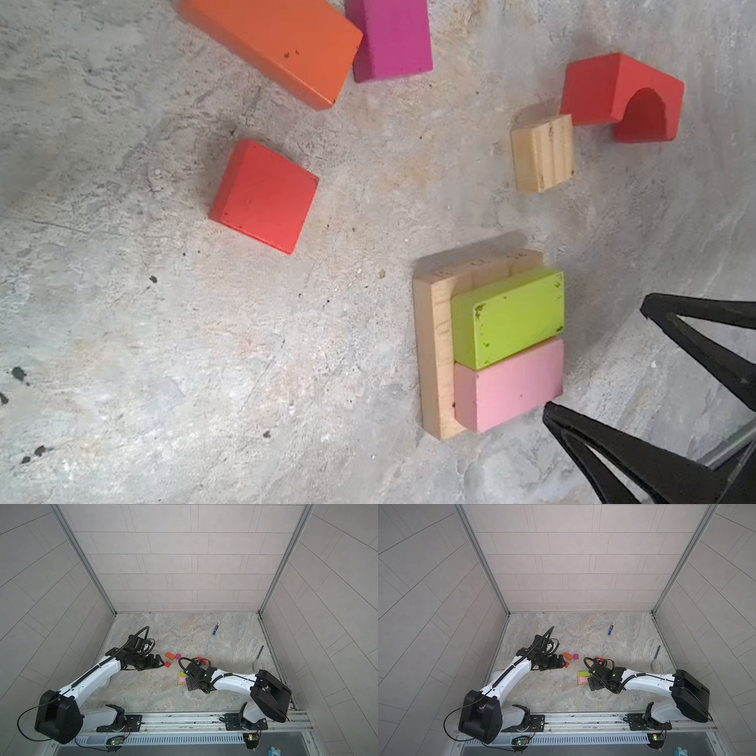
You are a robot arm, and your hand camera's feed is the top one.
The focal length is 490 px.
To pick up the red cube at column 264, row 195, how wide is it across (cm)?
3.3

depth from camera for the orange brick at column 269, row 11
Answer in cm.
16.7

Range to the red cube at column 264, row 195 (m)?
0.177

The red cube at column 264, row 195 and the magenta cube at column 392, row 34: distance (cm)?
7.9

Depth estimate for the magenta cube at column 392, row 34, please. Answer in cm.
19.2

